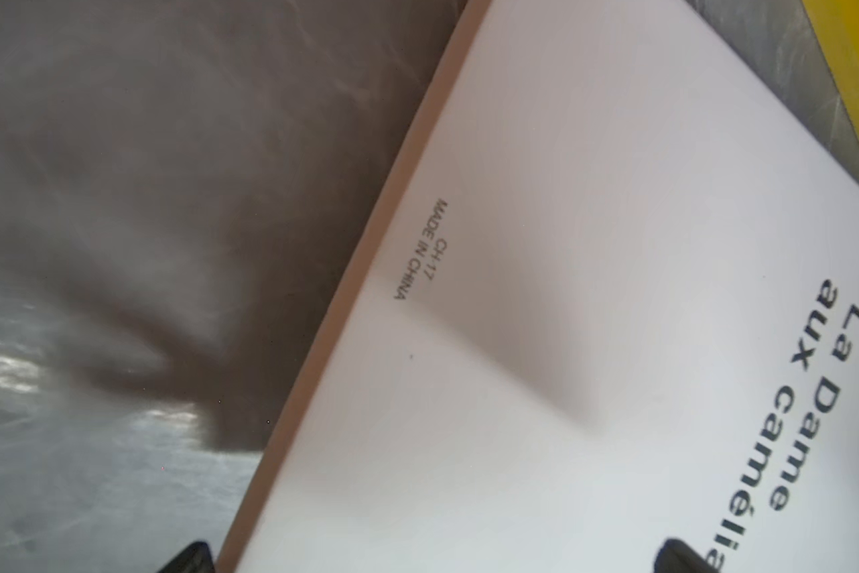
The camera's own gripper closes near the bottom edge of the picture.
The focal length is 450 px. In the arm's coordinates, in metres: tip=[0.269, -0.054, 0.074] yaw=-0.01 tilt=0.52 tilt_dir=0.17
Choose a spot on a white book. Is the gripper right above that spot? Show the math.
White book: pixel (640, 342)
Where the gripper would land: (407, 526)
Offset right in the image ~ 0.070 m
Offset up in the image ~ 0.030 m
Image right, in the arm's axes = (cos(yaw), sin(yaw)) = (cos(-0.01), sin(-0.01)) = (1.000, -0.010)
Image up, in the arm's axes = (-sin(yaw), cos(yaw)) = (0.010, 1.000)
Move = offset right * image right + offset up * image up = 0.070 * (1.000, -0.010) + 0.030 * (0.010, 1.000) = (0.070, 0.029) m
New position = tip + move = (0.269, -0.054) + (0.070, 0.029) = (0.339, -0.025) m
Distance to move = sqrt(0.070**2 + 0.029**2) = 0.076 m
Lined up (within 0.02 m)? 0.076 >= 0.02, so no
